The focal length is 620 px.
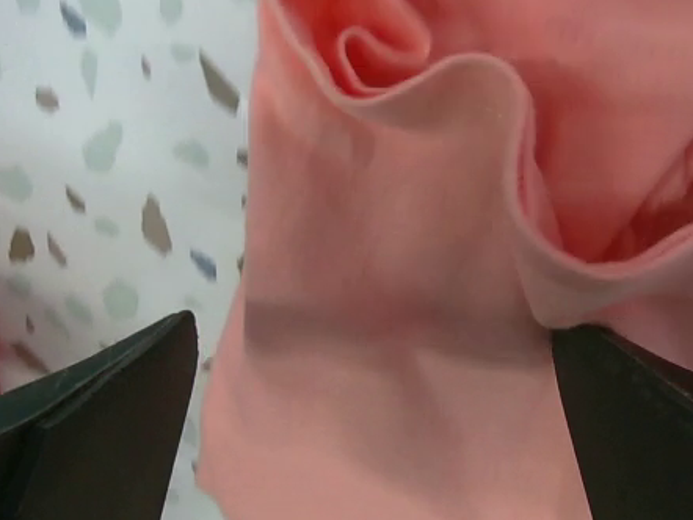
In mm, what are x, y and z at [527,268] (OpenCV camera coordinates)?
(37, 2, 124)

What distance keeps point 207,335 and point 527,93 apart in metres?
0.15

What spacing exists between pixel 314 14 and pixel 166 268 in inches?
4.64

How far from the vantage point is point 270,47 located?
129 mm

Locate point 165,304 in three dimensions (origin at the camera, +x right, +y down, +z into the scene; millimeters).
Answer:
(-65, 16, 224)

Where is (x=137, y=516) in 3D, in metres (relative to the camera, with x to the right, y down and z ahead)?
(-0.038, 0.047, 0.115)

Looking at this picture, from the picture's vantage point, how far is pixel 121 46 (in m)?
0.18

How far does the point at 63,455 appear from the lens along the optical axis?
89 mm

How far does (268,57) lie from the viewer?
0.13 meters

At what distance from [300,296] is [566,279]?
6.6cm

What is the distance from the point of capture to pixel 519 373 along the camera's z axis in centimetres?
15.1

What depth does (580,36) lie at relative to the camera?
4.56 inches

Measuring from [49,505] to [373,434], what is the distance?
100mm

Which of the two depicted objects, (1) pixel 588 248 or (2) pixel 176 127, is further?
(2) pixel 176 127

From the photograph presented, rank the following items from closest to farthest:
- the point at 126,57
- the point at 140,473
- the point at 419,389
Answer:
1. the point at 140,473
2. the point at 419,389
3. the point at 126,57

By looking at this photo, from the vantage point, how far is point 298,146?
139 mm

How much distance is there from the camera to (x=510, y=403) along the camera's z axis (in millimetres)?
156

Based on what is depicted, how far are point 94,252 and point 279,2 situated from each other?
0.465 ft

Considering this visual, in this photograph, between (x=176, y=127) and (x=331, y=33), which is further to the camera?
(x=176, y=127)

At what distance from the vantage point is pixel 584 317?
130 millimetres

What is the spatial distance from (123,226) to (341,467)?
4.36 inches

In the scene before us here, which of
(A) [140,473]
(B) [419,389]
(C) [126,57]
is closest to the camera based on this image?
(A) [140,473]

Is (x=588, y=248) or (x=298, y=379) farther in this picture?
(x=298, y=379)
